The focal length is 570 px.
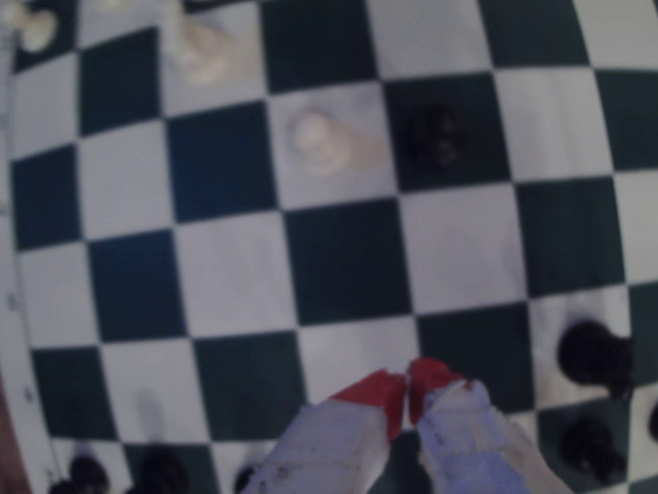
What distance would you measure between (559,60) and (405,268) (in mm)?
87

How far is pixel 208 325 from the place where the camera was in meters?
0.178

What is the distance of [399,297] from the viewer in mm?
172

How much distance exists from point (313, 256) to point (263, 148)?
0.038 m

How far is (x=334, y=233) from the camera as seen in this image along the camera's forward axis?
174mm

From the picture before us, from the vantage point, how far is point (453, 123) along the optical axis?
16.5 cm

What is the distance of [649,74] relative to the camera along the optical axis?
0.529ft

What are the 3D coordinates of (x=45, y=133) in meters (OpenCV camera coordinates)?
(-0.108, -0.043, 0.183)

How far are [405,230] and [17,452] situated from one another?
184 mm

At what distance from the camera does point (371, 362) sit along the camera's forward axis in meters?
0.174

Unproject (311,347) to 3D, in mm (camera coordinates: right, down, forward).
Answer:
(-5, 31, 175)

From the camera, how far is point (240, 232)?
17.7cm

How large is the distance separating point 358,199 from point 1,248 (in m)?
0.142

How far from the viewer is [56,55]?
0.598ft

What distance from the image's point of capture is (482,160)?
16.9 cm

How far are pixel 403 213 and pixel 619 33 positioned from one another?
10.4 centimetres

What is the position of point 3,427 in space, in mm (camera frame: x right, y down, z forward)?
(-142, 76, 189)

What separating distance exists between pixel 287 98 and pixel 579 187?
98 millimetres
